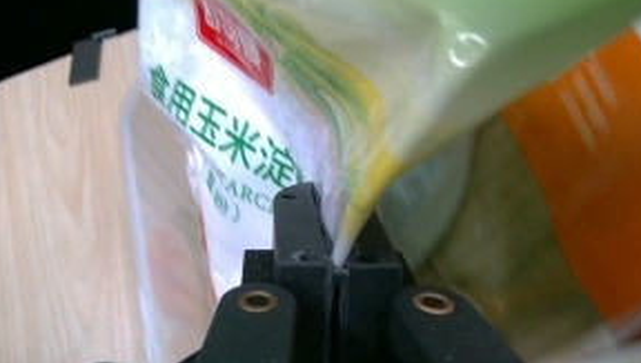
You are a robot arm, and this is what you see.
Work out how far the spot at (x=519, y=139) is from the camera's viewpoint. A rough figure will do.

14 centimetres

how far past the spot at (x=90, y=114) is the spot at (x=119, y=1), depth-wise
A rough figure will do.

48 centimetres

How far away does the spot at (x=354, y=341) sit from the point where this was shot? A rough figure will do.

8 centimetres

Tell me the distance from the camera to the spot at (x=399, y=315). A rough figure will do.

7 centimetres

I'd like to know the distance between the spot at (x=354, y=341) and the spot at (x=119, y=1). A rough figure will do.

85 centimetres

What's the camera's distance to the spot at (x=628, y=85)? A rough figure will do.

11 centimetres

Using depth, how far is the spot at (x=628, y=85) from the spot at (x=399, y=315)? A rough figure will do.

8 centimetres

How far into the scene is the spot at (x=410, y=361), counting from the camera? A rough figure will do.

6 centimetres

